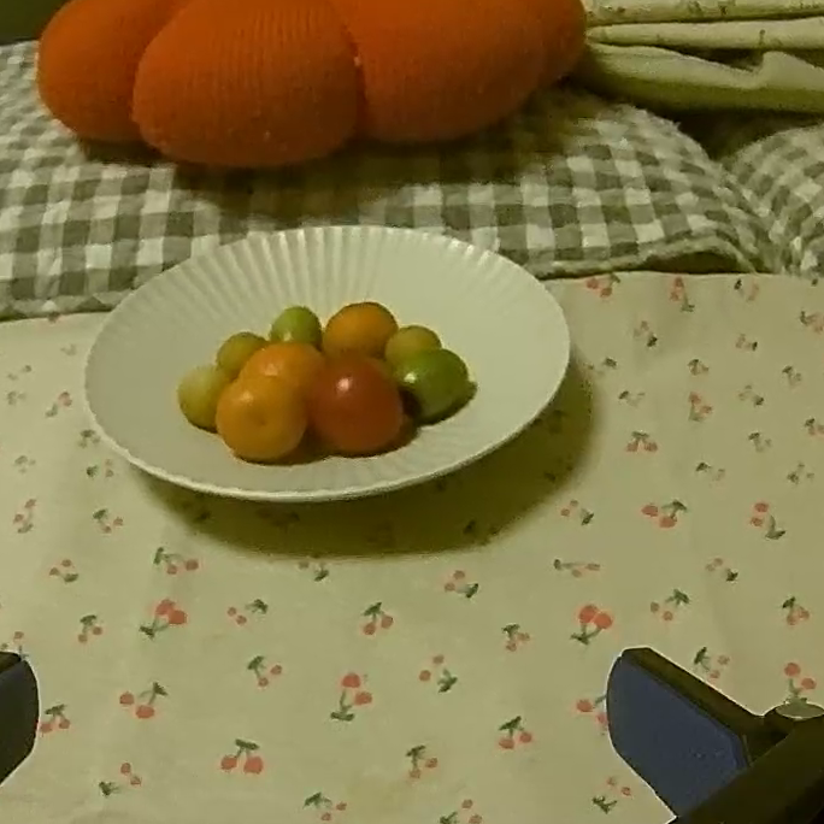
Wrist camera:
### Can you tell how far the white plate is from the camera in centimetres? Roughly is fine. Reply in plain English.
The depth of the white plate is 42 cm.

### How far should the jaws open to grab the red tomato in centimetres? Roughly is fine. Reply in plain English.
The width across the red tomato works out to 4 cm.

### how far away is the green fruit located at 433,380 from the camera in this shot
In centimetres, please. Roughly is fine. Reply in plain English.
Looking through the camera, the green fruit located at 433,380 is about 37 cm away.

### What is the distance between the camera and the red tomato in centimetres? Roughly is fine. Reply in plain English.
Relative to the camera, the red tomato sits at a depth of 35 cm.

